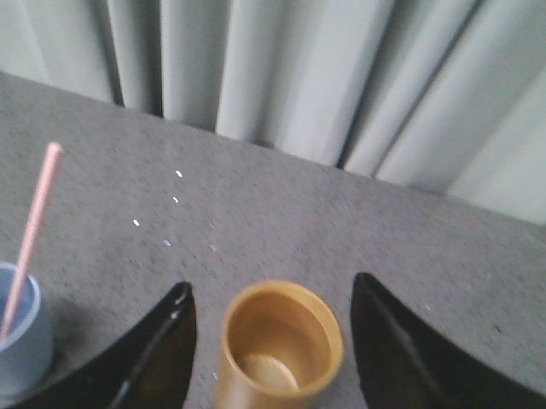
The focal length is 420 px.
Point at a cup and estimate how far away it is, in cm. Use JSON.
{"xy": [281, 353], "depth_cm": 36.7}
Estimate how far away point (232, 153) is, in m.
0.59
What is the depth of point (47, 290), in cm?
41.1
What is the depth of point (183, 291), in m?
0.10
